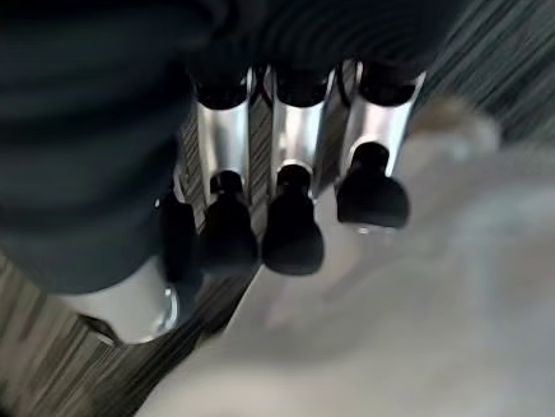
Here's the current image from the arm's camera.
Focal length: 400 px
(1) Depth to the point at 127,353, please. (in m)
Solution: 0.873m.
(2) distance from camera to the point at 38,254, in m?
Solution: 0.070m.
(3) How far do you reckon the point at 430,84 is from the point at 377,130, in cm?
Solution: 41.2cm.
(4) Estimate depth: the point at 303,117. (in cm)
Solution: 13.9cm.
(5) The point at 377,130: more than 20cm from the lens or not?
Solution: No.
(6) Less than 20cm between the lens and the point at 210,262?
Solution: Yes.
